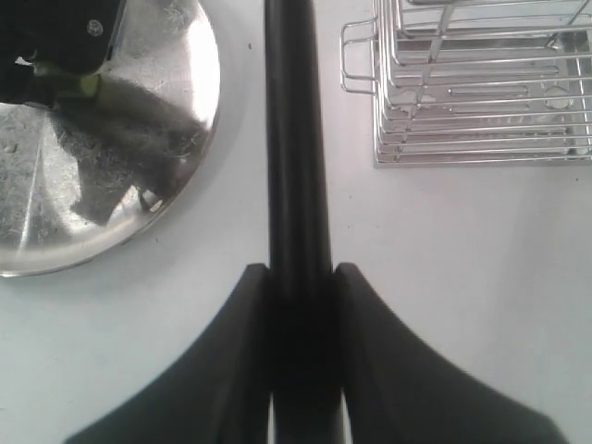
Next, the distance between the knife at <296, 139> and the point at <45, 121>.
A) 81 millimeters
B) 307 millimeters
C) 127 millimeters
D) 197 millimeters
B
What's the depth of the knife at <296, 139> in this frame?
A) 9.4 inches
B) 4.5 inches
B
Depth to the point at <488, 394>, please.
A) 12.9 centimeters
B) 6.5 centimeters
B
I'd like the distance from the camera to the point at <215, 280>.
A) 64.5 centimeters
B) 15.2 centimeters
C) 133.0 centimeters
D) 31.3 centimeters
D
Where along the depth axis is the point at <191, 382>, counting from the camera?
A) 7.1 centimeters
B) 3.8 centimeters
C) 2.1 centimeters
A
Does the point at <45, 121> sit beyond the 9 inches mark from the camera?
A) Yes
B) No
A
